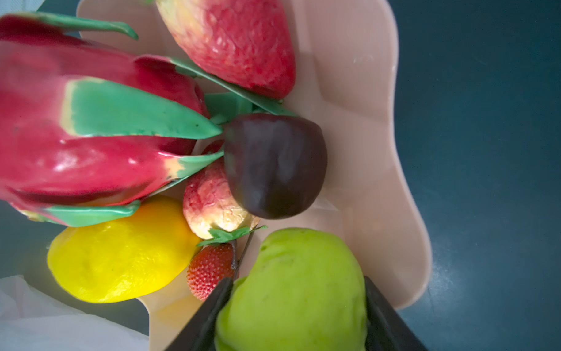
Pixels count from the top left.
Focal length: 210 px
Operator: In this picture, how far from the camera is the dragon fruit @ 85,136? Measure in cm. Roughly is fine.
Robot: 9 centimetres
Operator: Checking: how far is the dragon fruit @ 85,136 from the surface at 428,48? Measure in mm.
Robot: 192 millimetres
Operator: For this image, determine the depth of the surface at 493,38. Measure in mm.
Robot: 118 millimetres
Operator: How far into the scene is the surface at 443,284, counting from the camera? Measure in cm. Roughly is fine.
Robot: 15 centimetres
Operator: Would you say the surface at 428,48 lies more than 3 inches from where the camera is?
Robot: Yes
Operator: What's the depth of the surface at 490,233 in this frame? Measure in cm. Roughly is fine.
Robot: 14 centimetres
